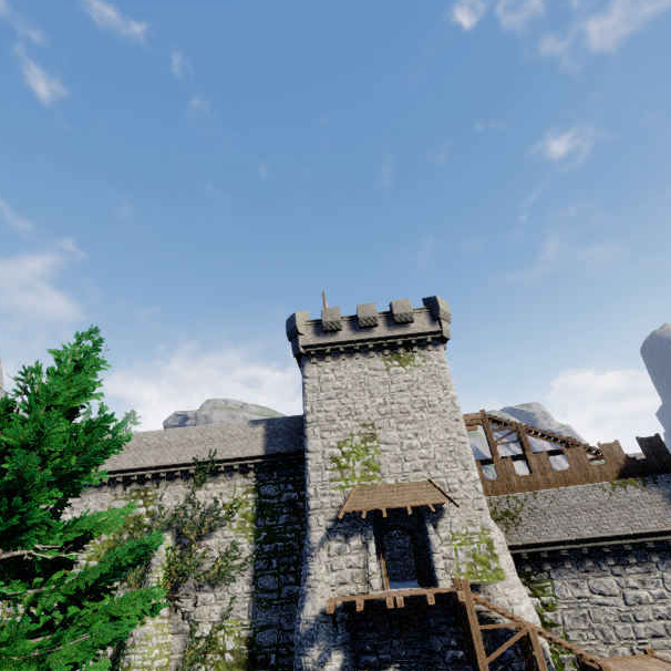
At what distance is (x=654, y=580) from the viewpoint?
56.7ft

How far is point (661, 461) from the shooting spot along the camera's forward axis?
19.6 meters

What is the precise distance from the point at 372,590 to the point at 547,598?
9.49 m

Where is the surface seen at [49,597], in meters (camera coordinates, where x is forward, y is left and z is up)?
(4.69, 3.81, -3.52)

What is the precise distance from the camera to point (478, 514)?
1866 centimetres

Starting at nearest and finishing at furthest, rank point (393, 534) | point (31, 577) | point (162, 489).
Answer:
1. point (31, 577)
2. point (162, 489)
3. point (393, 534)

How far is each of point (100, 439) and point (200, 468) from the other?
20.1m

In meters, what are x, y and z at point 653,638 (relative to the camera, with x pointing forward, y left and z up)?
(16.35, -15.04, -14.38)

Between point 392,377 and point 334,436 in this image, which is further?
point 392,377

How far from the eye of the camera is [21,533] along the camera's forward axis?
4.42 meters

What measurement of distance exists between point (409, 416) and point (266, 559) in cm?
1207

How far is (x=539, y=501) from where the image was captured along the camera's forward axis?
65.7ft

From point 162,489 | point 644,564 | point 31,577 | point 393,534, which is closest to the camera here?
point 31,577

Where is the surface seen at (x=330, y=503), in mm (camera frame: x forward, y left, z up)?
(19567, 255, -9457)

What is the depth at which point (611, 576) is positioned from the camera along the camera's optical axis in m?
17.9

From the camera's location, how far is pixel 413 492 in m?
19.2

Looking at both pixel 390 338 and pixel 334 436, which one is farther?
pixel 390 338

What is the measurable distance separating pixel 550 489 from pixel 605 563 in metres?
3.95

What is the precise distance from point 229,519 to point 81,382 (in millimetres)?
19529

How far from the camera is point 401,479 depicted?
784 inches

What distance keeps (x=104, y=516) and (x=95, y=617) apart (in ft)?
6.64

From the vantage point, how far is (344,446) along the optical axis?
21.2 metres

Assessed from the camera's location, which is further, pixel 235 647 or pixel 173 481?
pixel 173 481
